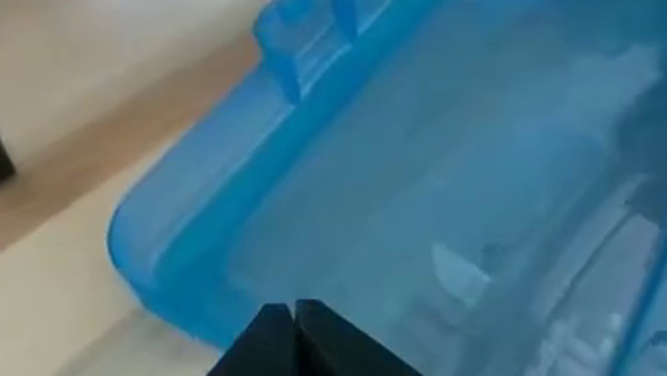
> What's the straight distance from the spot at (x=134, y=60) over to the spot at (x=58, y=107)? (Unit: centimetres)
3.4cm
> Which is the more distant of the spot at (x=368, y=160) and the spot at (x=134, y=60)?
The spot at (x=134, y=60)
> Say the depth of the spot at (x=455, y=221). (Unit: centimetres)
17.8cm
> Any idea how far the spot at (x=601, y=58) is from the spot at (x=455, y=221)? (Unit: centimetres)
8.2cm
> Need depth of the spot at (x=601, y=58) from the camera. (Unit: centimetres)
21.8cm
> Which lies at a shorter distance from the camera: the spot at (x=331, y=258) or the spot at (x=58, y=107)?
The spot at (x=331, y=258)
